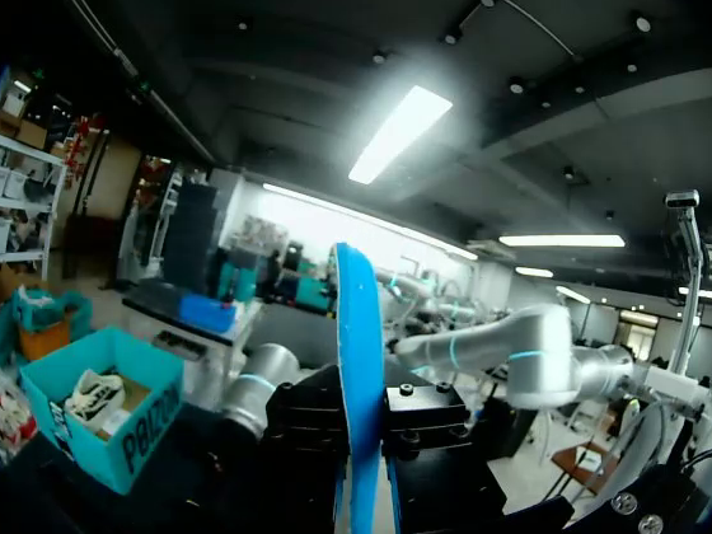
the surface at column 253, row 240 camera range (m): 4.51
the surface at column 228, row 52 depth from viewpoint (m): 1.94
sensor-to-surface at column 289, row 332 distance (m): 1.78
